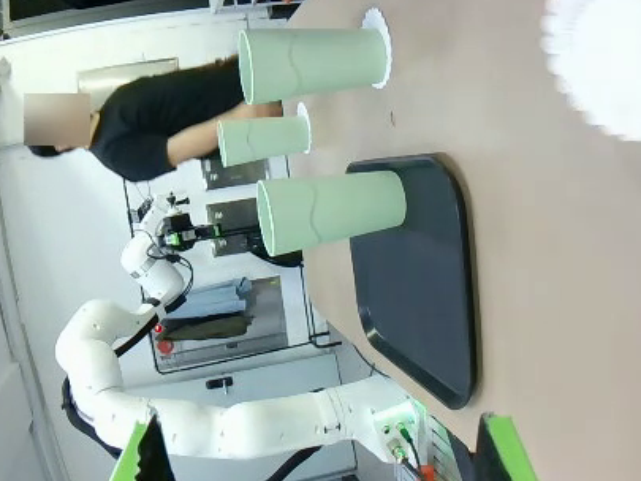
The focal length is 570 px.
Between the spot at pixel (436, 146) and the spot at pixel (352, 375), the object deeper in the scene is the spot at pixel (352, 375).
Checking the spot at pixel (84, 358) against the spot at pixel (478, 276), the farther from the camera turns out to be the spot at pixel (84, 358).
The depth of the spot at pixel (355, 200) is 0.626 m.
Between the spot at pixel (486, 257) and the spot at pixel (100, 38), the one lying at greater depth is the spot at pixel (100, 38).
